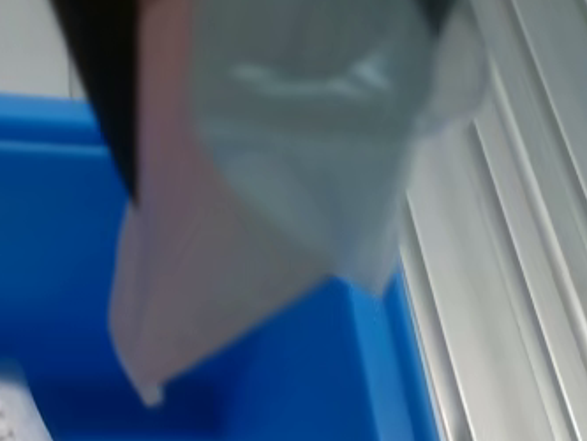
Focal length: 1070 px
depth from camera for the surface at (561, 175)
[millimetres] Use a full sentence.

Measured from the camera, the surface at (561, 175) is 456 millimetres away.

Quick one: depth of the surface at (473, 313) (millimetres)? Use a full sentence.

Measured from the camera, the surface at (473, 313) is 401 millimetres away.

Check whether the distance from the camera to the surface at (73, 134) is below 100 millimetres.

No

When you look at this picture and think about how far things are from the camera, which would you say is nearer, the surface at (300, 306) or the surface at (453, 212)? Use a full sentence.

Of the surface at (300, 306) and the surface at (453, 212), the shallower in depth is the surface at (300, 306).

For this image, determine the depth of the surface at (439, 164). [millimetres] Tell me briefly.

The surface at (439, 164) is at a depth of 438 millimetres.

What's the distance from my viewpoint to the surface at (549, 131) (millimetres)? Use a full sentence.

Seen from the camera, the surface at (549, 131) lies at a depth of 469 millimetres.

